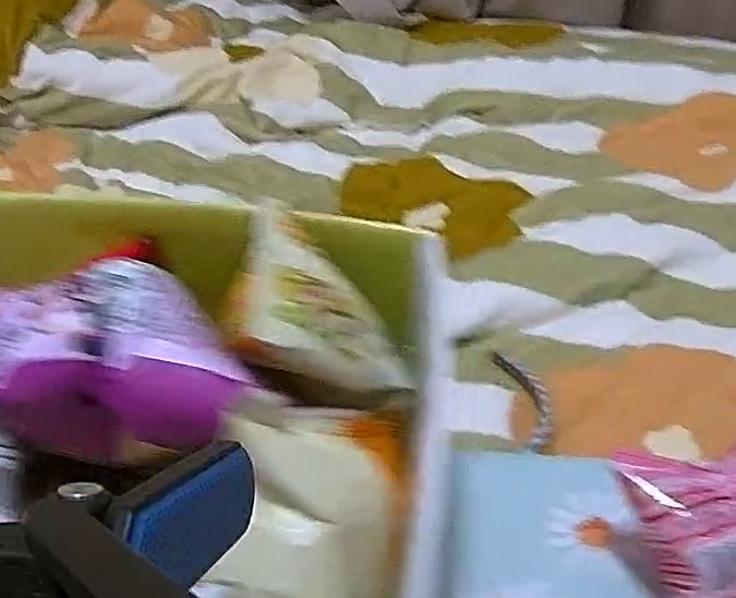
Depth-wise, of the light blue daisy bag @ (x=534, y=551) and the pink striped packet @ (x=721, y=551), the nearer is the pink striped packet.
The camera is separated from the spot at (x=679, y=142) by 97 cm.
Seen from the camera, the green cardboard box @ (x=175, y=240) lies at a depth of 39 cm.
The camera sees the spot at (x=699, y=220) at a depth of 86 cm.
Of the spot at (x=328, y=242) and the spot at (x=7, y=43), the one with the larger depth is the spot at (x=7, y=43).
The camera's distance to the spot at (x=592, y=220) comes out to 85 cm.
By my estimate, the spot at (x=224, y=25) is 129 cm from the camera.
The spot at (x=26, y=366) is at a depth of 26 cm.
